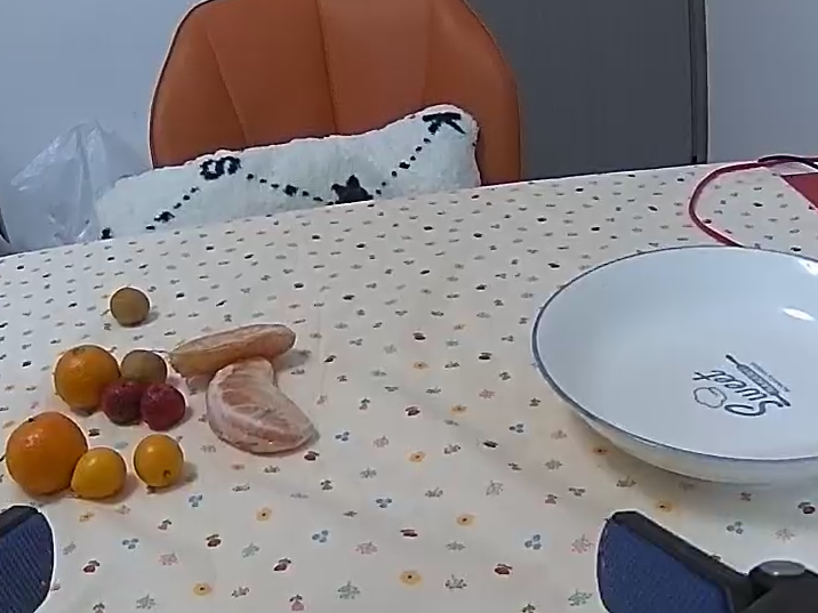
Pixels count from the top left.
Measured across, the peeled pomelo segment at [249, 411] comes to 4.1cm.
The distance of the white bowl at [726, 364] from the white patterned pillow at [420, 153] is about 66.4cm.
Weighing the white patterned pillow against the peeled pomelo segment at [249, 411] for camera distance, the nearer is the peeled pomelo segment.
